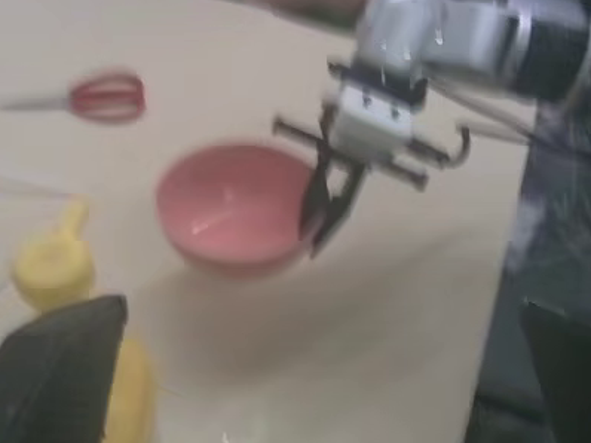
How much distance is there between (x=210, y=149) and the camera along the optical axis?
0.437 metres

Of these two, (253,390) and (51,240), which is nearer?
(51,240)

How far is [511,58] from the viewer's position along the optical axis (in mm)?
412

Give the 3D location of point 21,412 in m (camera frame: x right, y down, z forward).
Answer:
(-0.029, 0.020, 0.060)

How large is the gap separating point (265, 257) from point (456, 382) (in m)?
0.176

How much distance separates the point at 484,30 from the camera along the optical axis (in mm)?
401

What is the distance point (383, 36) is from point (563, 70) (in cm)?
13.3

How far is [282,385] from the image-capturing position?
41.3 cm

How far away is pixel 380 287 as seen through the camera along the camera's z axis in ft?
1.602

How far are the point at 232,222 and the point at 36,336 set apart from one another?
1.195 ft

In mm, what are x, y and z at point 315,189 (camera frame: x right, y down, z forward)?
(13, -22, 406)

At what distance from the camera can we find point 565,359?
0.086m

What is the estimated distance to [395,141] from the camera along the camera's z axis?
372 millimetres

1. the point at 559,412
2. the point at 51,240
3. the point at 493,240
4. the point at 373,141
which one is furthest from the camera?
the point at 493,240

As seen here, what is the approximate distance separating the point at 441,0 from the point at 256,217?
194 millimetres

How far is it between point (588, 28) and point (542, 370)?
0.388m

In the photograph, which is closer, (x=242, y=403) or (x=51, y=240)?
(x=51, y=240)

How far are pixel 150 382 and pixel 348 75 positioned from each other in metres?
0.236

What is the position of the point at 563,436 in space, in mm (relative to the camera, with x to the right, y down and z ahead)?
(39, 31, 84)

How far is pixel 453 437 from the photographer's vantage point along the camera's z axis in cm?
40.0

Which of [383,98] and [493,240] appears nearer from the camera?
[383,98]

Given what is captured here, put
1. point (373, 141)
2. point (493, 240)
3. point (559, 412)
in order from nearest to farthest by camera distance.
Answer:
point (559, 412) < point (373, 141) < point (493, 240)

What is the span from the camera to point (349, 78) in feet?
1.245
